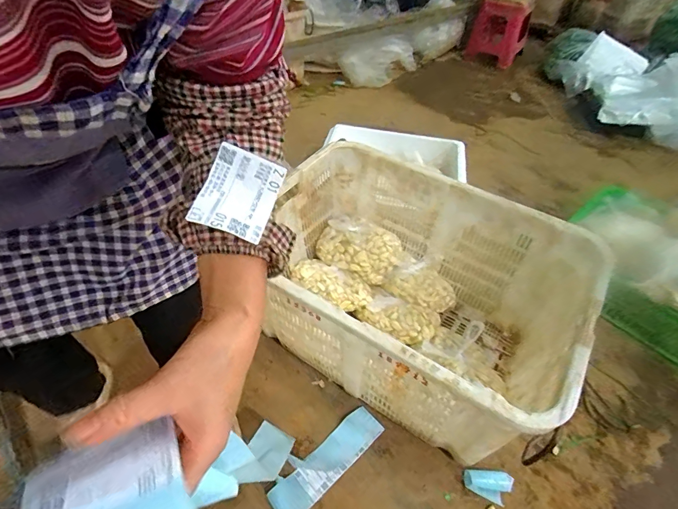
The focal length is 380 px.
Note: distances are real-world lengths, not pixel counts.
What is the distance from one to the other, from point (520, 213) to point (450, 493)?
62.5 centimetres

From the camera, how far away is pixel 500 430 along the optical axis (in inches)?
23.55

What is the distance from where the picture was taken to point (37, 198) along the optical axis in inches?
14.05

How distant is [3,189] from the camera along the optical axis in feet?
1.131

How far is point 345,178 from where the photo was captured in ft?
3.577

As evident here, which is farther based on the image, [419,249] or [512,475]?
[419,249]

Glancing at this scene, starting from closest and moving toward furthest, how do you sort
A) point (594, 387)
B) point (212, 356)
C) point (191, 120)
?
1. point (212, 356)
2. point (191, 120)
3. point (594, 387)

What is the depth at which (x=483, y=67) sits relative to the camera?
2.531m

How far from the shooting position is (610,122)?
7.002 feet

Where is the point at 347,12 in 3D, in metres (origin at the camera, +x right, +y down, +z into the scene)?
(0.059, -1.585, 2.515)

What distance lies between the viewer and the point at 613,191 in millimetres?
1391

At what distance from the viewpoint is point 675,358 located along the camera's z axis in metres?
0.959

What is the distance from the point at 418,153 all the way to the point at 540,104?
59.86 inches

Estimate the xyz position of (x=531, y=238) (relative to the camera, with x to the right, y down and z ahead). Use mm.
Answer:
(449, -38, 896)

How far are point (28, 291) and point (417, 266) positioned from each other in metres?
0.863

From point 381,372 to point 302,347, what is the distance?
235mm

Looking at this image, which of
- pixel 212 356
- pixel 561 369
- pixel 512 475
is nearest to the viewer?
pixel 212 356

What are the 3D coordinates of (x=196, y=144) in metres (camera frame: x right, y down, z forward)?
(-0.105, -0.080, 0.283)

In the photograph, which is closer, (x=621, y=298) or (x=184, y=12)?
(x=184, y=12)

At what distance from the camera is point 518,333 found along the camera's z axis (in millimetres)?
1001

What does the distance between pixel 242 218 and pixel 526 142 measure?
7.092 ft

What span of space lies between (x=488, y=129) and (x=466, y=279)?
1.405 m

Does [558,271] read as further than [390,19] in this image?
No
